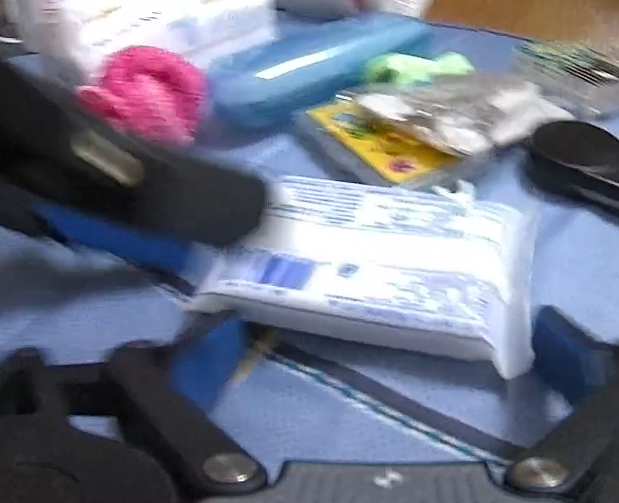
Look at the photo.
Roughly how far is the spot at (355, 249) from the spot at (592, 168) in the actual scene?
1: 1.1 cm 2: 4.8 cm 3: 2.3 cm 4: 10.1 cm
4
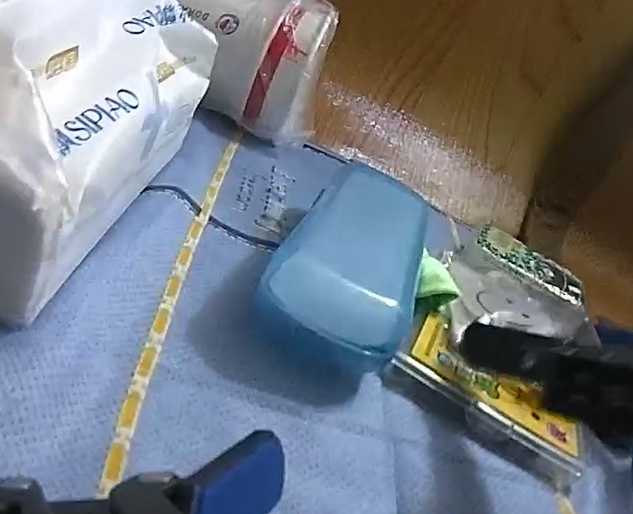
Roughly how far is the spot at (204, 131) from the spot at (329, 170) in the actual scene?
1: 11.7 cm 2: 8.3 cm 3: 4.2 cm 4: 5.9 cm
2
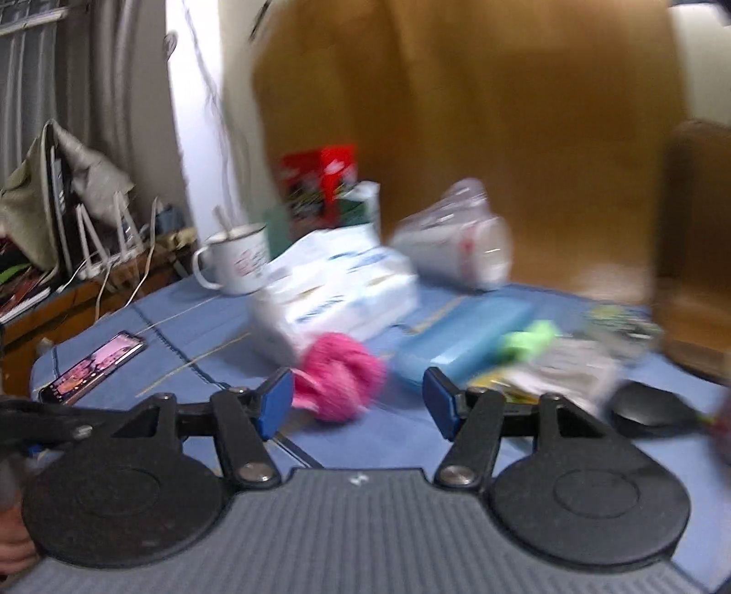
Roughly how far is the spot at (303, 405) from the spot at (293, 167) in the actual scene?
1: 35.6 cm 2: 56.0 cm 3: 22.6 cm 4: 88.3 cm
1
